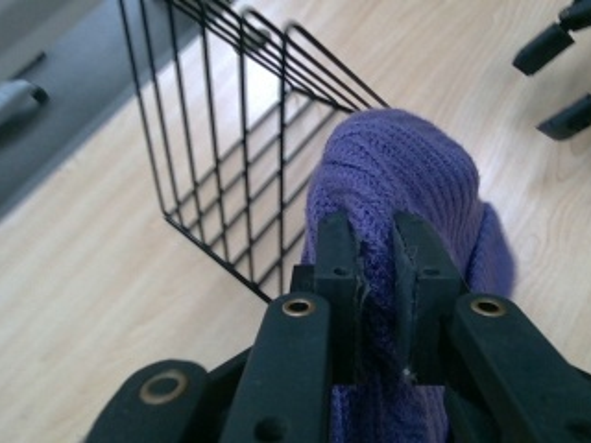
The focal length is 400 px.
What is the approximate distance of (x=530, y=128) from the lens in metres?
0.32

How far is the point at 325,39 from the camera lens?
46.1cm

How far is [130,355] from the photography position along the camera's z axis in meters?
0.33

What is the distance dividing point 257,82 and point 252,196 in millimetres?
161

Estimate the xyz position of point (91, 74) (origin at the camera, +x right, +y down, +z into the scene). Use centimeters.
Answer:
(-81.3, -58.9, 167.1)

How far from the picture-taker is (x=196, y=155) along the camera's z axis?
425 mm

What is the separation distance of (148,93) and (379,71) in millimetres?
281

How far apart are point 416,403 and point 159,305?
29.0 cm

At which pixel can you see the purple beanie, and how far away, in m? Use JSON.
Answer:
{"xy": [403, 174], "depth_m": 0.119}

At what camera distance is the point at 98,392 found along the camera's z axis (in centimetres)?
32.1

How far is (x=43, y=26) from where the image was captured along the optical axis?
1203 millimetres

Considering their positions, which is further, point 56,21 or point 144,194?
point 56,21

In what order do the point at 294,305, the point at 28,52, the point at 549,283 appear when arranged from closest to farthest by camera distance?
the point at 294,305 < the point at 549,283 < the point at 28,52

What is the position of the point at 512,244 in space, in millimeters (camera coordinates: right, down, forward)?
(159, 17, 281)

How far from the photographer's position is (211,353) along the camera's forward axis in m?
0.31

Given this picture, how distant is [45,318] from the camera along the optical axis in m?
0.37

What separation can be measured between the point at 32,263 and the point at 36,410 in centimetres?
14.6

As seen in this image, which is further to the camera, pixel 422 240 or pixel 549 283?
pixel 549 283
